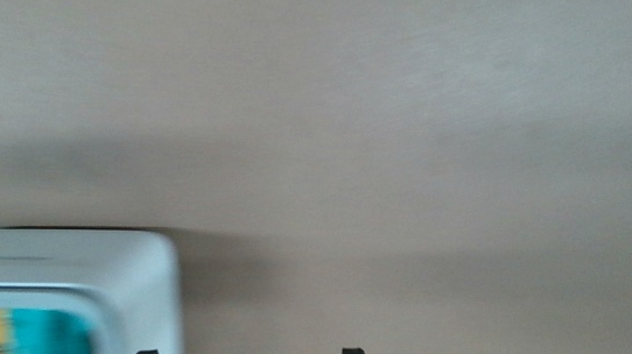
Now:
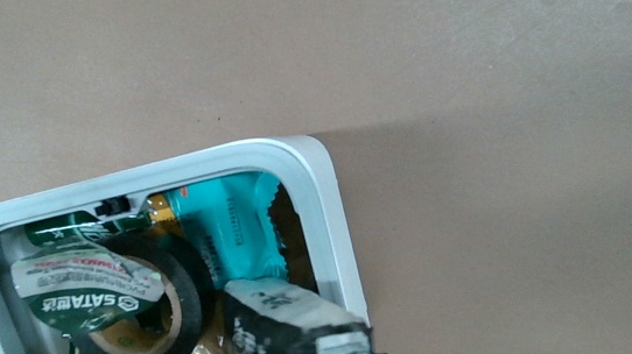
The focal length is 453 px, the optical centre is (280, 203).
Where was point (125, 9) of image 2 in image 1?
[16, 74]
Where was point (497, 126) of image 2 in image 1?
[312, 257]
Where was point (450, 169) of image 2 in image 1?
[271, 281]
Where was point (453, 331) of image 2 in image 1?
out of view
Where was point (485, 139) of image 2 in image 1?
[301, 264]
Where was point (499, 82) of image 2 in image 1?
[320, 224]
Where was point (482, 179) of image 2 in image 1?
[293, 294]
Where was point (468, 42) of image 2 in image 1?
[303, 188]
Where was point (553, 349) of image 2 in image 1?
out of view
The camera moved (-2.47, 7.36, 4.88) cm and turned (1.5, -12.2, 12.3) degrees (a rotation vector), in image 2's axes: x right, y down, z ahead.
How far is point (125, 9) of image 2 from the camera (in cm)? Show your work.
Same point in image 1: (16, 74)
Lens distortion: small
Corrected for the turn = (16, 74) rotated by (-1.5, 12.2, -12.3) degrees = (116, 142)
Shift in y = 142 − 9 = 133 px
Pixels from centre = 142 − 203 = -61 px
Depth = (focal length × move down − pixels from centre × move ahead) / shift = (453 × 7.36 − (-61) × 4.88) / 133 = (3334.08 − (-297.68)) / 133 = 3631.76 / 133 = 27.3 cm
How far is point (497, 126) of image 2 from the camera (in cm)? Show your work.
Same point in image 1: (312, 257)
Lens distortion: small
Corrected for the turn = (312, 257) rotated by (-1.5, 12.2, -12.3) degrees = (424, 252)
Shift in y = 252 − 126 = 126 px
Pixels from centre = 252 − 203 = 49 px
Depth = (focal length × move down − pixels from centre × move ahead) / shift = (453 × 7.36 − 49 × 4.88) / 126 = (3334.08 − 239.12) / 126 = 3094.96 / 126 = 24.6 cm
